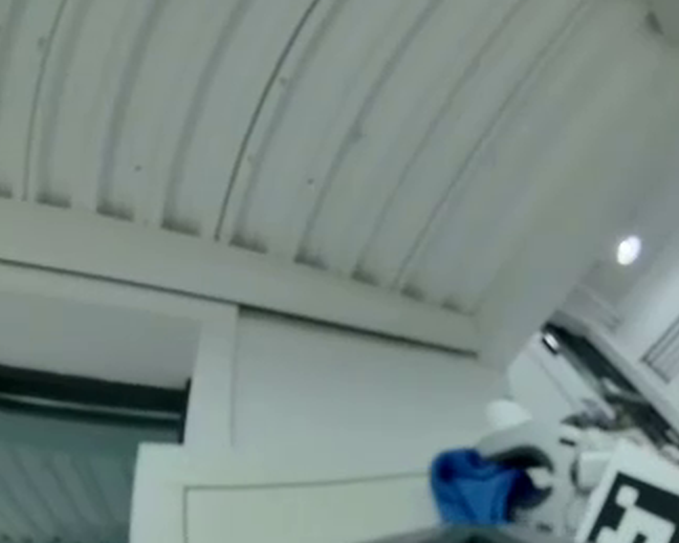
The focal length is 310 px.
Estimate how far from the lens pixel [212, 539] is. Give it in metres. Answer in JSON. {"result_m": 0.15}
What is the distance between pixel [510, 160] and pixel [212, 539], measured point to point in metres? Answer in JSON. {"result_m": 1.46}
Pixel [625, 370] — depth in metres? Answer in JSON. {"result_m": 3.62}
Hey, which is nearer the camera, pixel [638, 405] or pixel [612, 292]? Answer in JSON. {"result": "pixel [638, 405]"}
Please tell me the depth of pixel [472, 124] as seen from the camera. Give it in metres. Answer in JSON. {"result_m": 1.14}
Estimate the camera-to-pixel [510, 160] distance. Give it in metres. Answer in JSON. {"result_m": 1.22}
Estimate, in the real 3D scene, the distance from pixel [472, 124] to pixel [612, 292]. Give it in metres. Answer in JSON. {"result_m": 5.69}
